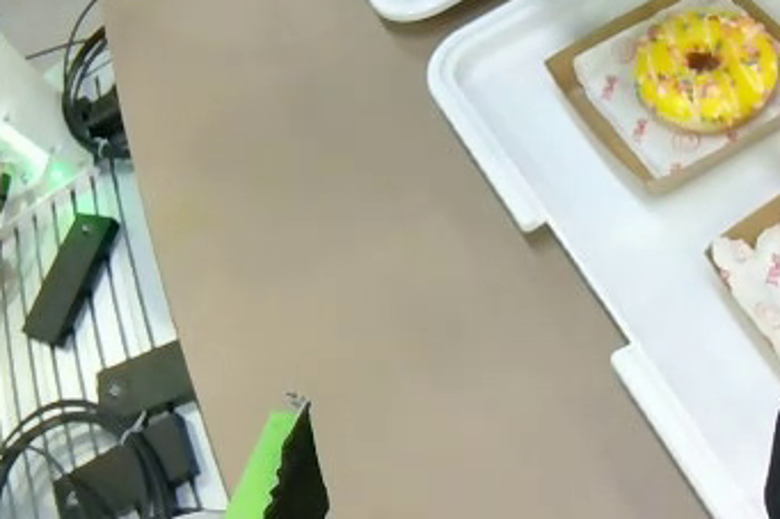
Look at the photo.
Query: How far is the yellow sprinkled donut from me, looking through this camera (meters)?
Result: The camera is 0.522 metres from the yellow sprinkled donut.
Query: please estimate depth for the white tray at x=707, y=387
Use meters.
Result: It's roughly 0.438 metres from the lens.
Query: What's the grasp width for the yellow sprinkled donut (meters)?
Result: Around 0.093 metres, I'd say.
Query: For the log: distance between the yellow sprinkled donut at x=707, y=72 and the white tray at x=707, y=387 (meters)?
Result: I'd say 0.204 metres.
